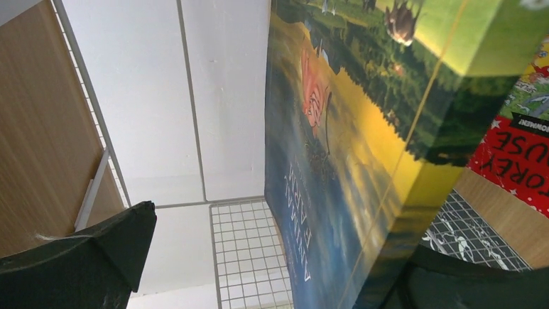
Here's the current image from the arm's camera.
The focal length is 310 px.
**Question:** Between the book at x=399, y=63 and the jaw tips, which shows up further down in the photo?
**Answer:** The jaw tips

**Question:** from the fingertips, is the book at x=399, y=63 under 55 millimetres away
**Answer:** Nope

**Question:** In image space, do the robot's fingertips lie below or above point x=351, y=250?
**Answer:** Above

